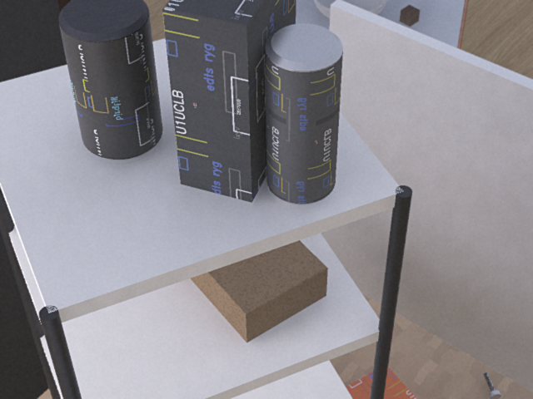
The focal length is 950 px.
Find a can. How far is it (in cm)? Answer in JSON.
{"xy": [112, 76], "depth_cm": 69.4}
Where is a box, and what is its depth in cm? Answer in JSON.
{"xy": [221, 89], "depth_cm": 65.2}
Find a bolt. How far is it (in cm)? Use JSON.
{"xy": [494, 392], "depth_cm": 121.1}
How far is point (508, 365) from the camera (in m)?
1.634
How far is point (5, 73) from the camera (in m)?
1.414
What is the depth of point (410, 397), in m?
1.137
